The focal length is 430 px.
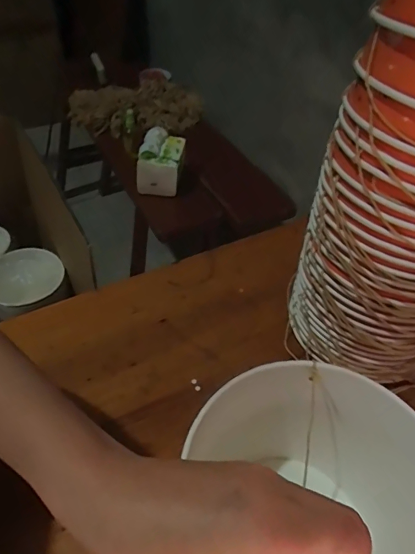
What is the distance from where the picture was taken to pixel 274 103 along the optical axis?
1156mm

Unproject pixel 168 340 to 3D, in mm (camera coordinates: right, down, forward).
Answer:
(-43, 71, 480)

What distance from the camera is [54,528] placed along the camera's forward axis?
344 millimetres

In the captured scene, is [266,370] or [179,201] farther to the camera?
[179,201]

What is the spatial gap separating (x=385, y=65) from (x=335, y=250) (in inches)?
5.80

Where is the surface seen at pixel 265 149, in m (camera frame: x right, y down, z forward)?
(0.165, -0.365, 1.232)

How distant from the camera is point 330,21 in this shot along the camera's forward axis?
1019mm

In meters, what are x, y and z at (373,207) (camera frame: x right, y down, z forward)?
(0.127, -0.053, 0.330)

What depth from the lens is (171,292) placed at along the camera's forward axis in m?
0.519

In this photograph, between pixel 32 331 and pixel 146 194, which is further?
pixel 146 194

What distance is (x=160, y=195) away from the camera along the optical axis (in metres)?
1.026

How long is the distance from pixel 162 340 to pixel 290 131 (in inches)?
35.53

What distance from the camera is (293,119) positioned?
117.3cm

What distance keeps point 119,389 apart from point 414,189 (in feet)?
1.052

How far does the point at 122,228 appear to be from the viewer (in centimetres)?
178.6

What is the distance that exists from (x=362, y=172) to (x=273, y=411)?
0.631 feet

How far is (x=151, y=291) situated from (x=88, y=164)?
4.084 ft

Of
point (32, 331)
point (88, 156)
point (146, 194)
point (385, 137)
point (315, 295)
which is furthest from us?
point (88, 156)

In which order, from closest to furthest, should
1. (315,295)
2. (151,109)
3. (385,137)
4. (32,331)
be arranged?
(385,137)
(315,295)
(32,331)
(151,109)

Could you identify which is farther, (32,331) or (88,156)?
(88,156)

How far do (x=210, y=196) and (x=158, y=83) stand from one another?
0.420 meters

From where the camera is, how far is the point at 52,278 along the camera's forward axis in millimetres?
874

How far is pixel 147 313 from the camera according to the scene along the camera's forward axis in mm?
505
